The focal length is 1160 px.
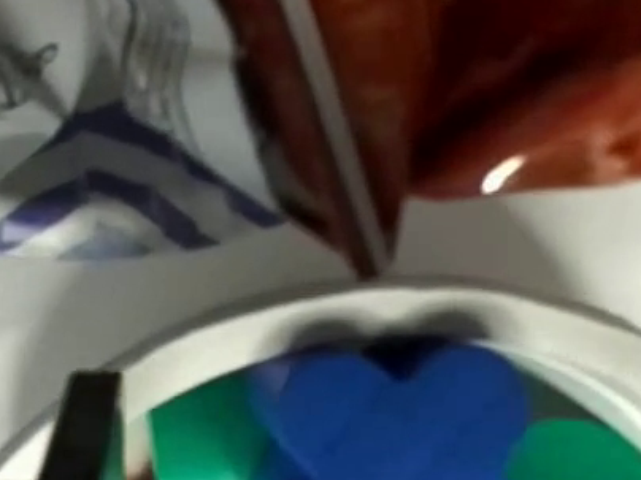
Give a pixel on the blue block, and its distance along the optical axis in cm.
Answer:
[403,472], 16.1 cm

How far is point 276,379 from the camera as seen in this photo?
0.17 metres

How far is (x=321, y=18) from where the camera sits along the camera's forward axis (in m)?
0.12

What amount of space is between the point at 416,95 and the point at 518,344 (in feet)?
0.22

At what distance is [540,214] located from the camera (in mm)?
229

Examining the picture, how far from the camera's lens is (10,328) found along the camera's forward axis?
217mm

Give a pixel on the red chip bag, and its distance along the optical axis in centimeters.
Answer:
(570, 30), 11.0 centimeters

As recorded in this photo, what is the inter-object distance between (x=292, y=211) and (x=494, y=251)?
112 millimetres

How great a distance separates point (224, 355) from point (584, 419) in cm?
7.5

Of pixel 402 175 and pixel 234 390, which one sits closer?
pixel 402 175

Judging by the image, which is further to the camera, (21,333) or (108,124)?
(21,333)

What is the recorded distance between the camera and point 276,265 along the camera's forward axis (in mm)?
223

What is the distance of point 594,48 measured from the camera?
0.11 meters

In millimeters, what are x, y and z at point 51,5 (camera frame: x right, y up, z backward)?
(-37, 32, -159)

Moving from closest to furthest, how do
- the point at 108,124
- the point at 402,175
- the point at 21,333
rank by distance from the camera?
the point at 402,175 → the point at 108,124 → the point at 21,333

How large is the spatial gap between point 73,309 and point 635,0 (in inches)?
5.48

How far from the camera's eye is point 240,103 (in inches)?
4.87

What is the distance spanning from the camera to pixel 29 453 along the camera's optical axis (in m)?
0.16

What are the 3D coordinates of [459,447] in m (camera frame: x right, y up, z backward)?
(0.019, -0.029, -0.162)

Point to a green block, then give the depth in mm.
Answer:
(203, 464), 199 mm
